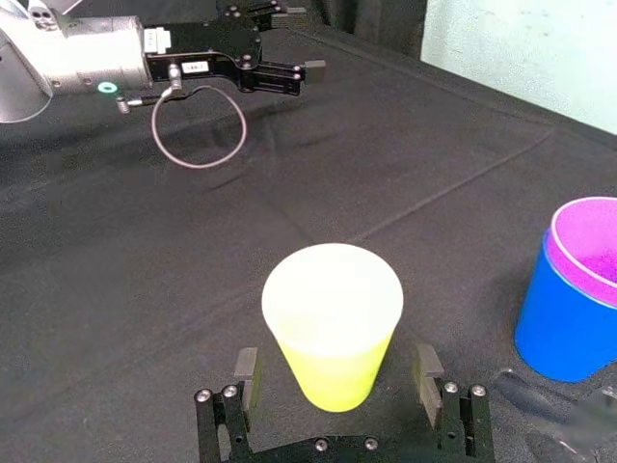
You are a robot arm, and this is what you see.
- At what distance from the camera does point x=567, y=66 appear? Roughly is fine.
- 66 cm
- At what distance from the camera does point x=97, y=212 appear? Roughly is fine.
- 36 cm
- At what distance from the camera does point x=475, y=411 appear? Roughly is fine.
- 14 cm
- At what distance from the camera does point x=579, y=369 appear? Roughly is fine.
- 20 cm
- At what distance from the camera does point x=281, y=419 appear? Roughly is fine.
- 21 cm
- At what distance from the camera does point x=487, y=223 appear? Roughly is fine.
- 32 cm
